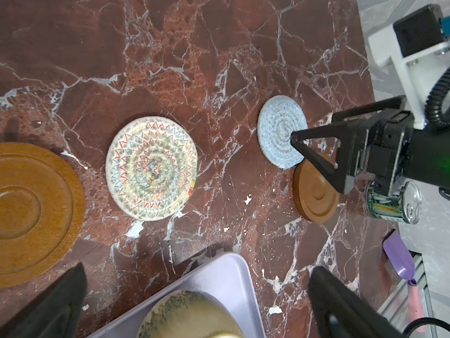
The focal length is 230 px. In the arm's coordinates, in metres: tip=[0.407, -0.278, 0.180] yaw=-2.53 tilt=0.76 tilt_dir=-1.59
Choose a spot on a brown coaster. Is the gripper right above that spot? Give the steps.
Brown coaster: at (0, 211)
Where the gripper would land: (118, 218)
Offset right in the picture ≈ -0.096 m
Offset up in the picture ≈ 0.013 m
Picture right, in the arm's axes = (cos(yaw), sin(yaw)) = (cos(-2.53), sin(-2.53)) = (-0.819, -0.574)
Picture up, in the arm's axes = (-sin(yaw), cos(yaw)) = (0.574, -0.819)
Move = offset right × picture right + offset up × picture up = -0.096 × (-0.819, -0.574) + 0.013 × (0.574, -0.819) = (0.086, 0.044) m
Goal = tip + move = (0.407, -0.278) + (0.086, 0.044) = (0.493, -0.234) m
Length of the move = √(0.086² + 0.044²) = 0.097 m
Lined up (within 0.02 m)? 0.097 ≥ 0.02, so no
